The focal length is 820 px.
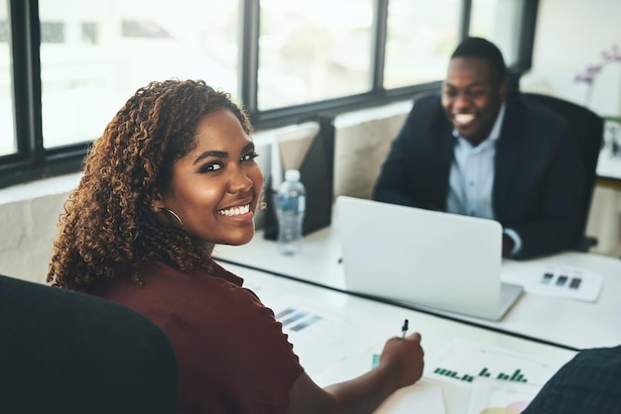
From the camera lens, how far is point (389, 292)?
1876 millimetres

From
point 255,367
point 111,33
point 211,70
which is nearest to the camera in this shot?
point 255,367

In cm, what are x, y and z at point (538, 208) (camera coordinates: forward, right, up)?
(244, 68, 0)

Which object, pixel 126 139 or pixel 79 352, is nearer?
pixel 79 352

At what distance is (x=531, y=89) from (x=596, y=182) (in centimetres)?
149

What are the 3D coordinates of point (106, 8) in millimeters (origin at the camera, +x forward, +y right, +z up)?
(2135, -532, 519)

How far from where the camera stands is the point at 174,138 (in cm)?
122

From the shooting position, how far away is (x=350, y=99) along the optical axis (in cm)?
328

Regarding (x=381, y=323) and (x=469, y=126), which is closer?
(x=381, y=323)

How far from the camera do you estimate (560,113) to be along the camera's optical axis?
2627 mm

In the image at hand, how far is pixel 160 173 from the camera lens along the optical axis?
1.22 m

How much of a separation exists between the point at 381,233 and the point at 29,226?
0.78m

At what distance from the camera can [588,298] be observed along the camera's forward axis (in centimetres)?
193

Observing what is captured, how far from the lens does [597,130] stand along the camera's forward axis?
8.52 ft

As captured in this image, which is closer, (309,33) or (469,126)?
(469,126)

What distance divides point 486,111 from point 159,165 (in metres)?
1.42

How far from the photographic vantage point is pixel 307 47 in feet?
9.99

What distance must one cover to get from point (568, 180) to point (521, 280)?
19.3 inches

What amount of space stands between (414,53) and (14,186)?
2.32m

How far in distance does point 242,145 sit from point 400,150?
4.75 feet

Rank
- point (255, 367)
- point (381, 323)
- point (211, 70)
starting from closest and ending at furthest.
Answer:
point (255, 367), point (381, 323), point (211, 70)

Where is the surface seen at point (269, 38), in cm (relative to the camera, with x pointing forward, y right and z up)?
(280, -14, 58)

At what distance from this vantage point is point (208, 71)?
2.57 meters
